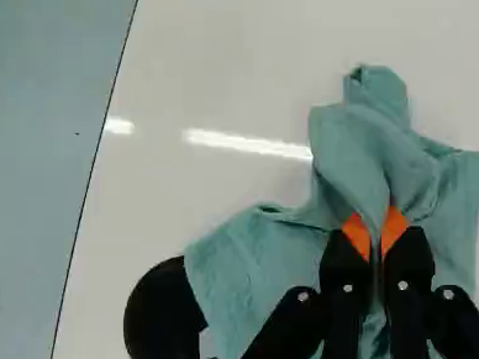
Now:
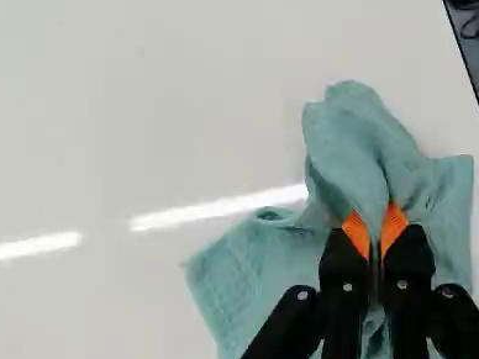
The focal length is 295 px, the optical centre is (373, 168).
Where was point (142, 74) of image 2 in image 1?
out of view
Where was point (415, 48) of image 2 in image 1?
out of view
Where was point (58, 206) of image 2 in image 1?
[449, 99]
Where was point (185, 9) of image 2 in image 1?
out of view
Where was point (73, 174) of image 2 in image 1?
[467, 74]
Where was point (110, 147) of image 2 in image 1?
out of view
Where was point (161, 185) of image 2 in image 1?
out of view
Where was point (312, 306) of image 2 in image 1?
on the gripper
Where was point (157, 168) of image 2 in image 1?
out of view
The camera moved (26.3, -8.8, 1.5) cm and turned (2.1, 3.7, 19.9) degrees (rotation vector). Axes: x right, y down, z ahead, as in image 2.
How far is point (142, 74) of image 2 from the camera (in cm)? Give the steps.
Same point in image 1: out of view, so can't triangulate
Depth by eye ≈ 23.9 cm
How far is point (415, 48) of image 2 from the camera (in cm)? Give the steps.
Same point in image 1: out of view, so can't triangulate
Depth by eye ≈ 24.4 cm
